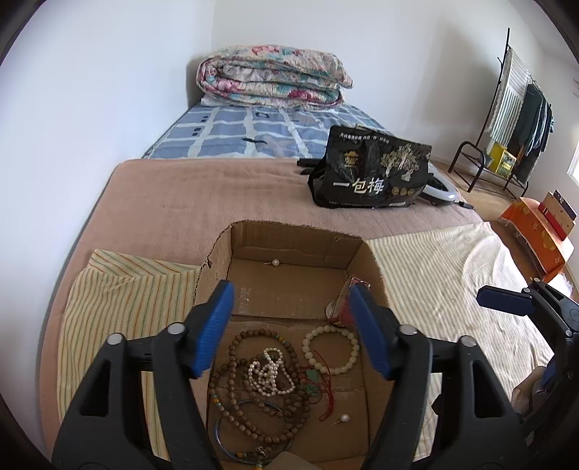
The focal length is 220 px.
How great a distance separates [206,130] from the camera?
0.66m

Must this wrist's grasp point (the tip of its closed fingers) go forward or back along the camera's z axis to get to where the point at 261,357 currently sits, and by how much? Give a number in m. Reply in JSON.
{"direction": "forward", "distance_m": 0.058}

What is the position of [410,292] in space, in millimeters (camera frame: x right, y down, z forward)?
(174, 93, 280)

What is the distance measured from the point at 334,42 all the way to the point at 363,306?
1.64 metres

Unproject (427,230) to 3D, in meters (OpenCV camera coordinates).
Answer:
(0.282, 0.006, 0.397)

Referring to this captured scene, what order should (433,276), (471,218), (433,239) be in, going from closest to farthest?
1. (433,276)
2. (433,239)
3. (471,218)

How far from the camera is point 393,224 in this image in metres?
0.39

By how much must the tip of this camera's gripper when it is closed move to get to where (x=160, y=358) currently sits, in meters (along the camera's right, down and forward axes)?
(-0.043, 0.009, -0.075)

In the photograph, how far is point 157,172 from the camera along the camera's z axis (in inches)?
15.56

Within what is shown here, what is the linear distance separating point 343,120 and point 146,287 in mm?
1037

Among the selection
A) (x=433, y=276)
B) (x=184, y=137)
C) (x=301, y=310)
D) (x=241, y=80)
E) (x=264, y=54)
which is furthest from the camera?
(x=241, y=80)

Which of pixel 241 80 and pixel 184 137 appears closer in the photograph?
pixel 184 137

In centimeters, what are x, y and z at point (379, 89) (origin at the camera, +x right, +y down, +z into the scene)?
(67.3, -104.7, 135.7)

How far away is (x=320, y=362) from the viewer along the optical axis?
0.20m

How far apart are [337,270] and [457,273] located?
0.788ft

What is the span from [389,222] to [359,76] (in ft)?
4.68

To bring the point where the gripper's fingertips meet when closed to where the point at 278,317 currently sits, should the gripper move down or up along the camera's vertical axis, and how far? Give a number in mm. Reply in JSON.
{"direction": "down", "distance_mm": 62}

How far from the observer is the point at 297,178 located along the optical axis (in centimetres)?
45.5

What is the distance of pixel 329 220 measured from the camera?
37.4 centimetres

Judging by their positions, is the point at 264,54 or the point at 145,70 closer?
the point at 145,70

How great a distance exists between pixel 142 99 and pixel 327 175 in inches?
21.34

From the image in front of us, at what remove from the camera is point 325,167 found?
34.9cm

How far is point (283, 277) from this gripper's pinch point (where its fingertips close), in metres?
0.14

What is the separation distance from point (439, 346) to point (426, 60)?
2.04m

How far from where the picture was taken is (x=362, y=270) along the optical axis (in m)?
0.25

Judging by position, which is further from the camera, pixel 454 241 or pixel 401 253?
pixel 454 241

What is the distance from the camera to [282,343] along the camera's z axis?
208mm
